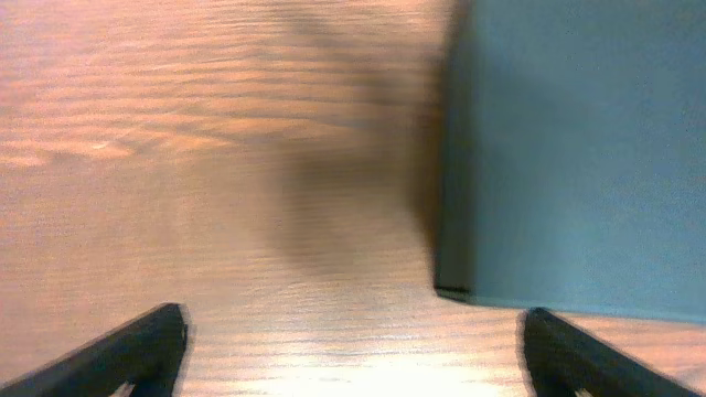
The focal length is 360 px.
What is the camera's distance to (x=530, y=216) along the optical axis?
0.162m

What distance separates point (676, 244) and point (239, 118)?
265 mm

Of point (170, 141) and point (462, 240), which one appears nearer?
point (462, 240)

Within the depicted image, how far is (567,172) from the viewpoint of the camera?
0.167m

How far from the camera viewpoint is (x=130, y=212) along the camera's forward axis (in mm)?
249

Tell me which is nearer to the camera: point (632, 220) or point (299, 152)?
point (632, 220)

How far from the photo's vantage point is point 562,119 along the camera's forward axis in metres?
0.172

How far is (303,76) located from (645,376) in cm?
25.9

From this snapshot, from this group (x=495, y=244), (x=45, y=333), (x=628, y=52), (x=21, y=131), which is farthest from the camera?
(x=21, y=131)

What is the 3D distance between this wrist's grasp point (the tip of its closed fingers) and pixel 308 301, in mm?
147

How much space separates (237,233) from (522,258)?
0.177 meters

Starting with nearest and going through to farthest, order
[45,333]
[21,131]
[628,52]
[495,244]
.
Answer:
[495,244], [628,52], [45,333], [21,131]

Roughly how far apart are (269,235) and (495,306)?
0.495ft

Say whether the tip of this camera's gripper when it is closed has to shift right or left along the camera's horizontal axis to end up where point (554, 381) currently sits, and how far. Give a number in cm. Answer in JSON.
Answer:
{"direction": "right", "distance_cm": 4.7}

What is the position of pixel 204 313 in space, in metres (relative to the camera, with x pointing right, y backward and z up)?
(-0.099, -0.234, -0.075)

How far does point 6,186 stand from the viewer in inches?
10.00

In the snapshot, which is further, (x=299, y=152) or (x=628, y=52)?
(x=299, y=152)

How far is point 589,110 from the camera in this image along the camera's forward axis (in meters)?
0.173

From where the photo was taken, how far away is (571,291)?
0.508ft

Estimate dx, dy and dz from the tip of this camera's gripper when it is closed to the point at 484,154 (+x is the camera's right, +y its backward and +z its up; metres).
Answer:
(0.062, -0.074, 0.055)

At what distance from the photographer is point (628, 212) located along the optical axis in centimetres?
16.2

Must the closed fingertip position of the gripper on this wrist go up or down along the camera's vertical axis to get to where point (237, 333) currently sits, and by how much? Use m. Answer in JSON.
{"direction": "down", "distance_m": 0.053}

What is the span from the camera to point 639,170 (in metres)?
0.167

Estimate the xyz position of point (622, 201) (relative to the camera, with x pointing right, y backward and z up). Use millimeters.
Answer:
(123, -163, -1)

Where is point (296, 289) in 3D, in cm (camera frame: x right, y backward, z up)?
(-3.9, -23.7, -6.0)

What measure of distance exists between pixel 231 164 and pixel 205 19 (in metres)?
0.126

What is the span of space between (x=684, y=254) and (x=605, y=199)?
41 mm
